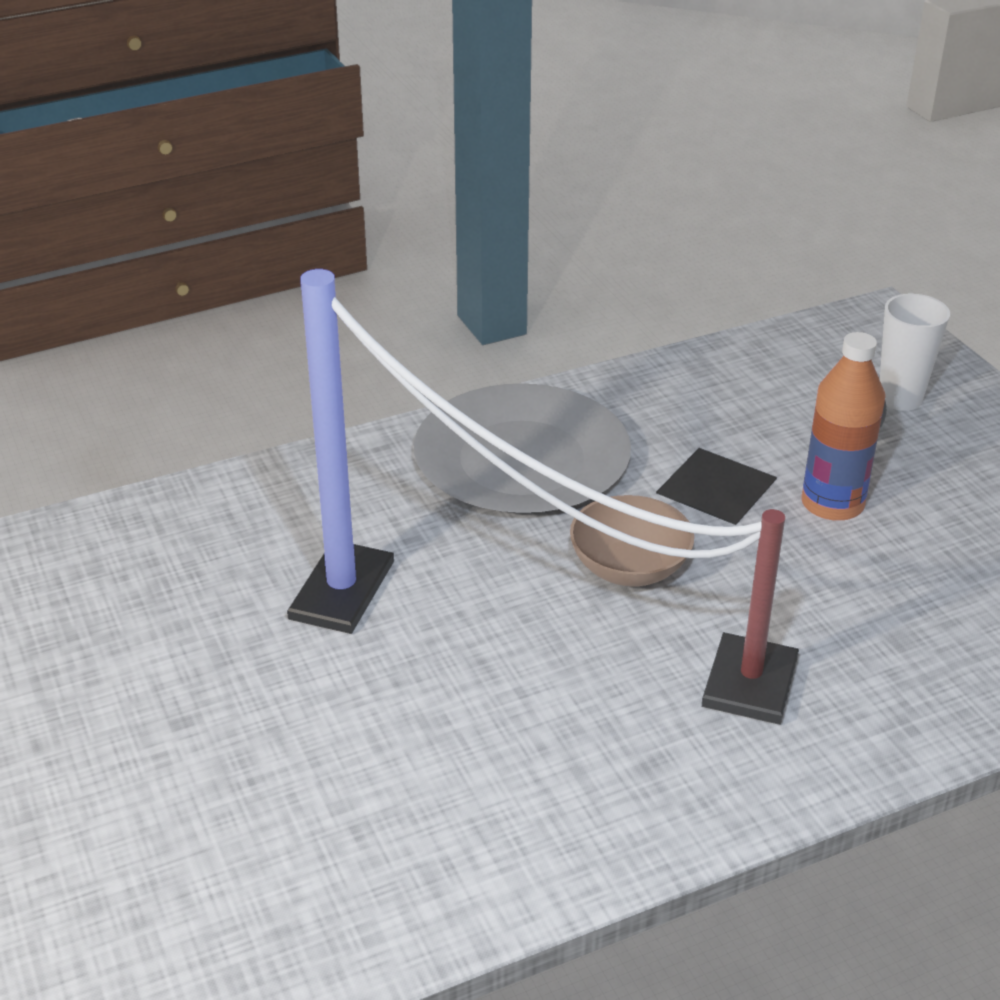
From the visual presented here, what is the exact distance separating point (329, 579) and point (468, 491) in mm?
193

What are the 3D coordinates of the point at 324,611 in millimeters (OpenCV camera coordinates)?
(-160, 102, 1437)

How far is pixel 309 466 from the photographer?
163.4 centimetres

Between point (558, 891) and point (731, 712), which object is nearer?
point (558, 891)

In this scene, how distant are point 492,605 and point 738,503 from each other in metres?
0.288

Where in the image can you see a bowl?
[626,557]

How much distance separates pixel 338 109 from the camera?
326.3cm

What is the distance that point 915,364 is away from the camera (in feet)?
5.483

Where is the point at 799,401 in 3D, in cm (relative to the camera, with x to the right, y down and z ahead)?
(32.8, -10.8, 172.8)

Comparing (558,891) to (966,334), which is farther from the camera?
(966,334)

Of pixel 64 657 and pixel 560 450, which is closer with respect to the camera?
pixel 64 657

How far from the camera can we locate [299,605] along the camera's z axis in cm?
144.4

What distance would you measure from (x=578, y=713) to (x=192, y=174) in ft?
7.145

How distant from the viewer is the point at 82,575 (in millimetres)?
1498

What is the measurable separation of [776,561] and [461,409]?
0.502 metres

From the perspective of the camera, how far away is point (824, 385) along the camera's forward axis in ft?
4.928

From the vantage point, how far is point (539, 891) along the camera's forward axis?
121.1 cm

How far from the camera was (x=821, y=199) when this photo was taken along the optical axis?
151.13 inches

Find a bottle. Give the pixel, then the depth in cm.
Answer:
[844, 433], 150.1 cm
